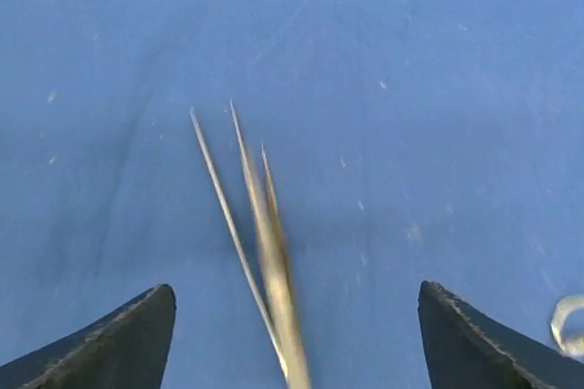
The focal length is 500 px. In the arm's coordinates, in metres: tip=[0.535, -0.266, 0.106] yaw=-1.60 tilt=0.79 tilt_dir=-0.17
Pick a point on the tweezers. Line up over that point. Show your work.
Tweezers: pixel (272, 282)
Going straight down, the gripper lands at: (279, 251)
Offset right in the picture ≈ -0.003 m
Offset up in the picture ≈ -0.014 m
Picture right, in the arm's axes = (cos(yaw), sin(yaw)) = (cos(-1.60), sin(-1.60)) = (-0.029, -1.000)
Picture up, in the arm's axes = (-sin(yaw), cos(yaw)) = (1.000, -0.029)
Move = offset right × picture right + offset up × picture up = -0.003 × (-0.029, -1.000) + (-0.014) × (1.000, -0.029) = (-0.014, 0.003) m
Goal = tip + move = (0.535, -0.266) + (-0.014, 0.003) = (0.521, -0.263) m
Distance to move = √((-0.014)² + 0.003²) = 0.014 m
Lined up before the move (within 0.02 m)? 0.014 < 0.02, so yes
